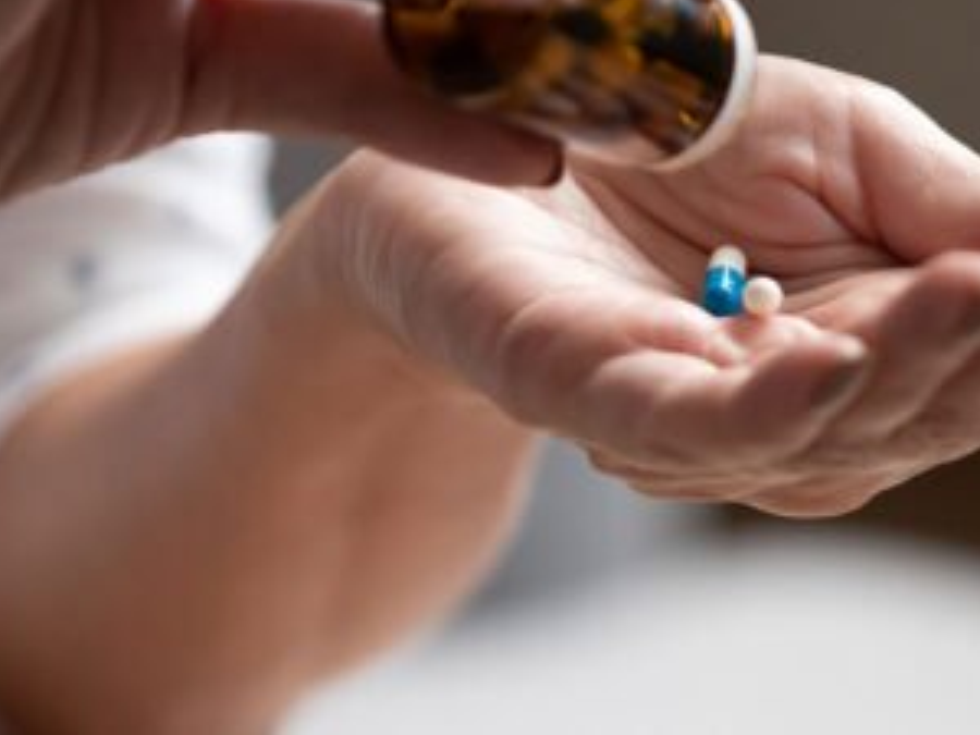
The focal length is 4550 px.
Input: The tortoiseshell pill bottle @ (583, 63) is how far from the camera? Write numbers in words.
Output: Eighty-three centimetres
